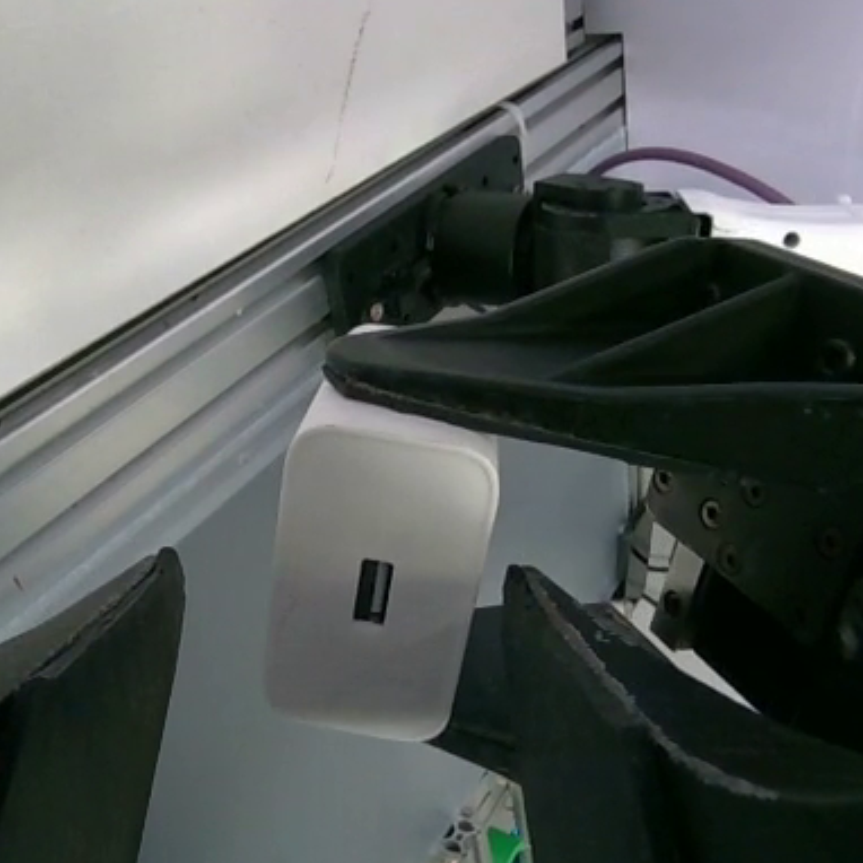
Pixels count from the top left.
the white adapter grasp width:
3 cm.
the white adapter depth from viewpoint:
13 cm.
